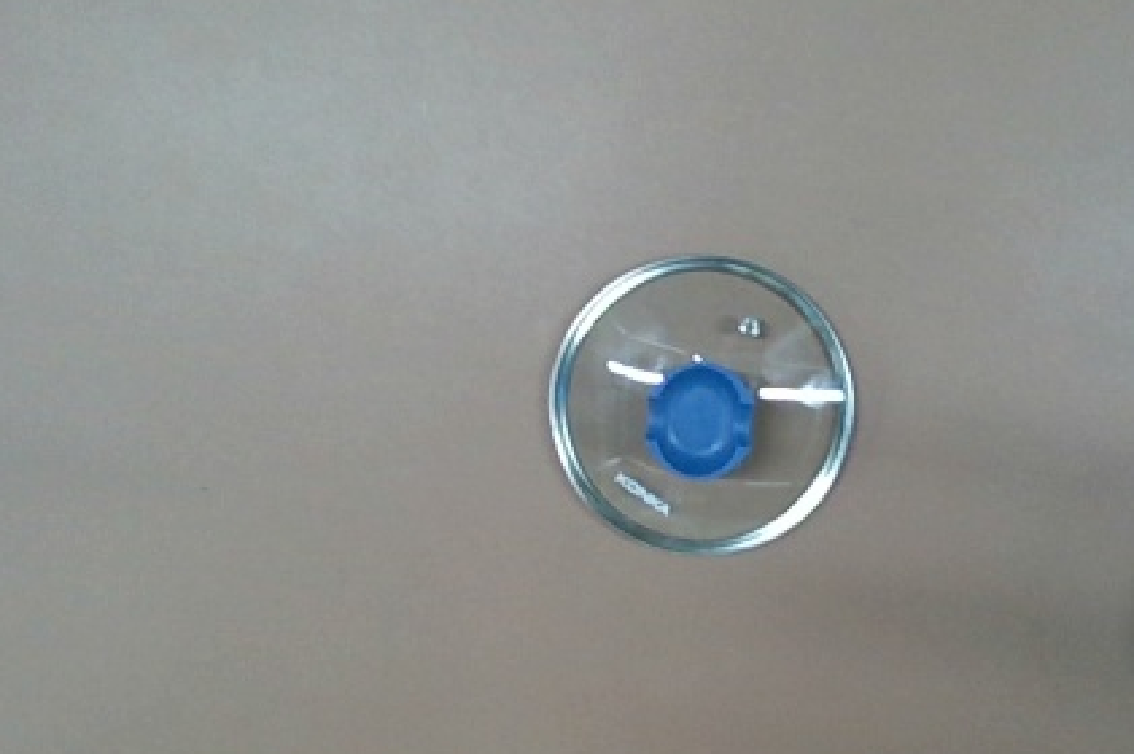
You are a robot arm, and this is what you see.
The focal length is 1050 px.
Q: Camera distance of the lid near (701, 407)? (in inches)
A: 21.6 in
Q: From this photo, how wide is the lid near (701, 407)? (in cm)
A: 17.3 cm
